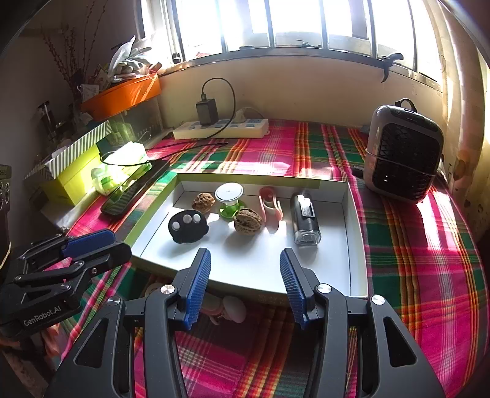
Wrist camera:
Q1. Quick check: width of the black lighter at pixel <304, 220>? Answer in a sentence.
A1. A gripper closing on the black lighter at pixel <304, 220> needs an opening of about 2.8cm.

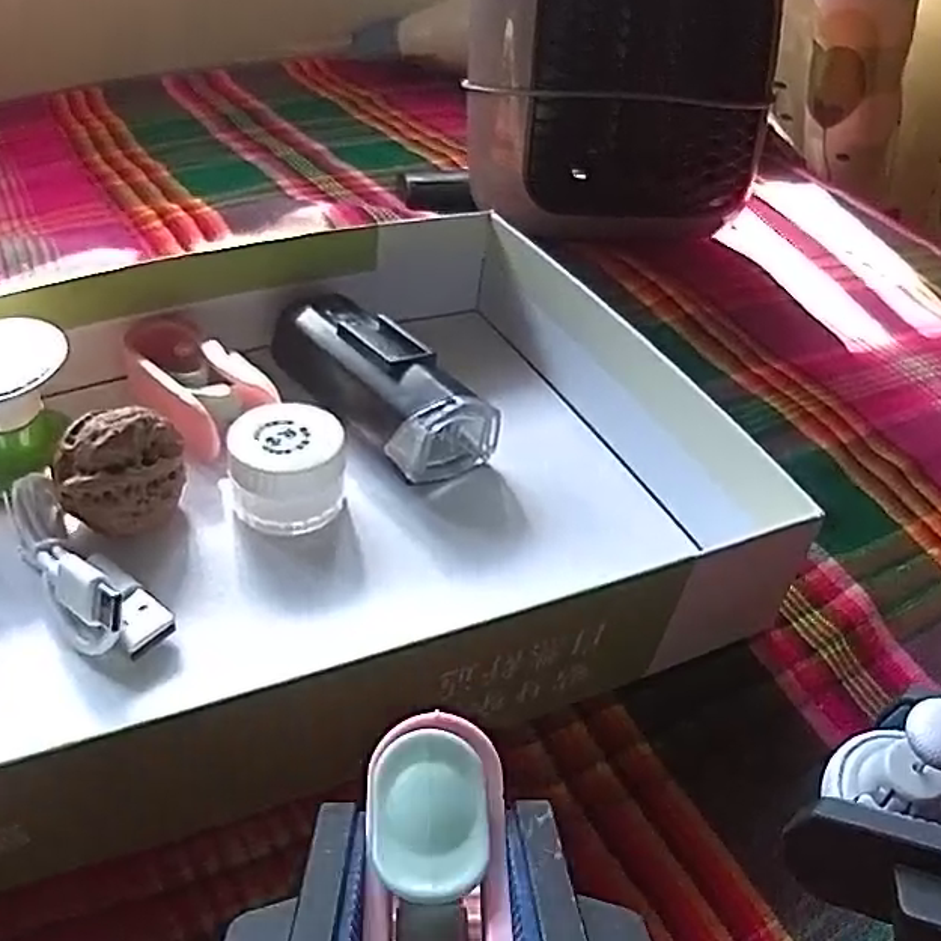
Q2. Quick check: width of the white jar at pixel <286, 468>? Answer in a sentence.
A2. A gripper closing on the white jar at pixel <286, 468> needs an opening of about 2.6cm.

